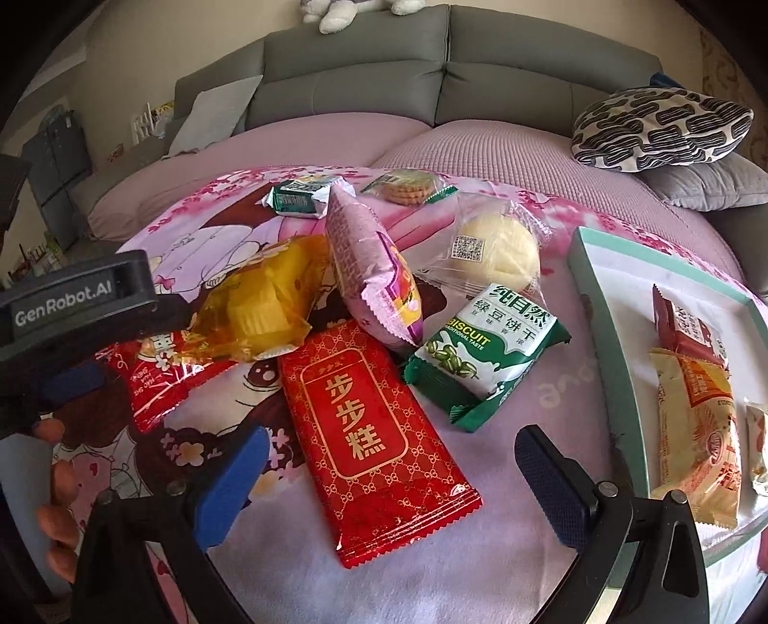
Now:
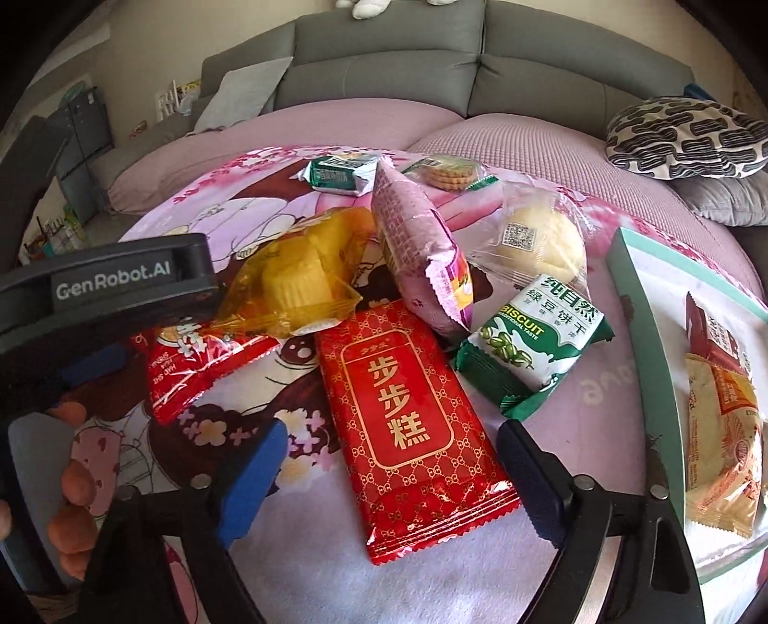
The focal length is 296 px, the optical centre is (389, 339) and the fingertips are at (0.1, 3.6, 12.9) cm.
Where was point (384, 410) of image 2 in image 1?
[342, 425]
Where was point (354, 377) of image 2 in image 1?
[313, 396]
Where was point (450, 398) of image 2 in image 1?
[403, 409]
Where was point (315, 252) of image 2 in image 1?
[271, 284]
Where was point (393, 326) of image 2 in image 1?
[347, 345]
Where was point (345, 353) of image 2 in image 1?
[304, 374]
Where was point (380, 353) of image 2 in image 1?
[336, 372]
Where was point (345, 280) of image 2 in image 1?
[302, 306]
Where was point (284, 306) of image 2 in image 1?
[247, 334]
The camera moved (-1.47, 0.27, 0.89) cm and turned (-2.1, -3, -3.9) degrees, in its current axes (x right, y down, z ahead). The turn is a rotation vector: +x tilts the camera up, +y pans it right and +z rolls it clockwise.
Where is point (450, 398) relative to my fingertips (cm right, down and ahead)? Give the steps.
In image 1: (403, 409)
Lens distortion: small
Corrected for the turn = (403, 409) rotated by (2.1, 3, 3.9) degrees = (414, 399)
Disparity in x = 414 − 450 = -36 px
Pixels from centre = 414 − 389 = 25 px
Depth = (focal length × move right − pixels from centre × move ahead) / disparity = (296 × (-1.47) − 25 × 0.89) / (-36) = (-435.12 − 22.25) / (-36) = -457.37 / (-36) = 12.7 cm
Right of the camera = (x − centre x) × depth / focal length = (450 − 389) × 12.7 / 296 = 2.6 cm
Down from the camera = (y − centre y) × depth / focal length = (398 − 339) × 12.7 / 296 = 2.5 cm
From the fingertips = (right, down, depth) − fingertips = (2.6, 2.5, 12.7) − (0.1, 3.6, 12.9) = (2.5, -1.1, -0.2) cm
Would the fingertips close on that exact spot? maybe
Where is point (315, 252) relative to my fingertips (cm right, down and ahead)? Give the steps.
In image 1: (271, 284)
Lens distortion: too large to triangulate
Depth ≈ 11.8 cm
Right of the camera ≈ -3.1 cm
Down from the camera ≈ -3.7 cm
From the fingertips = (right, down, depth) − fingertips = (-3.1, -3.7, 11.8) − (0.1, 3.6, 12.9) = (-3.2, -7.3, -1.1) cm
Would the fingertips close on that exact spot? no
